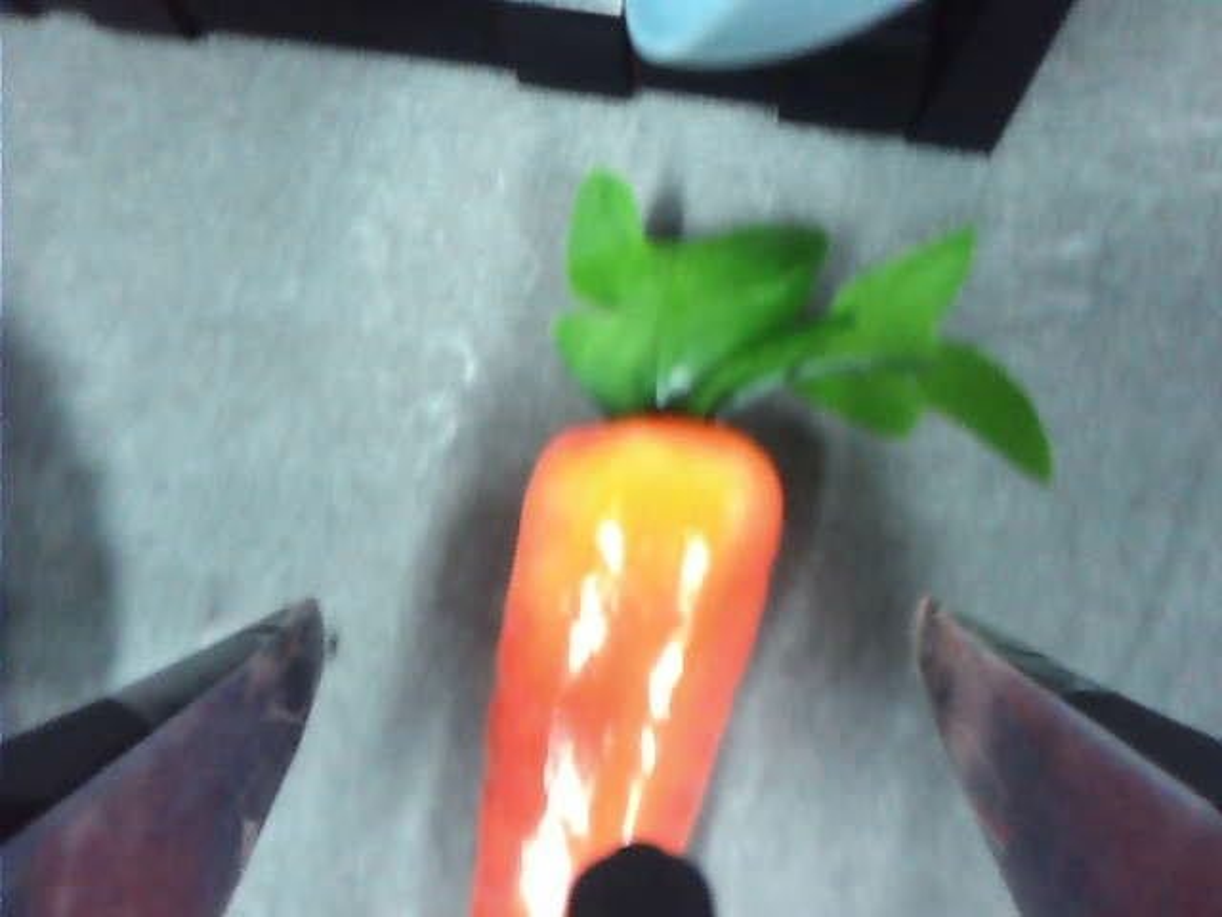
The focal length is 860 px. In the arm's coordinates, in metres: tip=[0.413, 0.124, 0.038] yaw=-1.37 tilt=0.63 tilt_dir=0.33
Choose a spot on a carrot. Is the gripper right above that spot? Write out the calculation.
Carrot: pixel (631, 652)
Where the gripper would land: (625, 622)
Offset right in the picture ≈ 0.002 m
Offset up in the picture ≈ -0.005 m
Picture right, in the arm's axes = (cos(yaw), sin(yaw)) = (cos(-1.37), sin(-1.37)) = (0.199, -0.980)
Picture up, in the arm's axes = (-sin(yaw), cos(yaw)) = (0.980, 0.199)
Move = offset right · picture right + offset up · picture up = 0.002 · (0.199, -0.980) + (-0.005) · (0.980, 0.199) = (-0.005, -0.003) m
Target = tip + move = (0.413, 0.124) + (-0.005, -0.003) = (0.408, 0.121) m
Length of the move = √((-0.005)² + (-0.003)²) = 0.006 m
Lined up (within 0.02 m)? 0.006 < 0.02, so yes
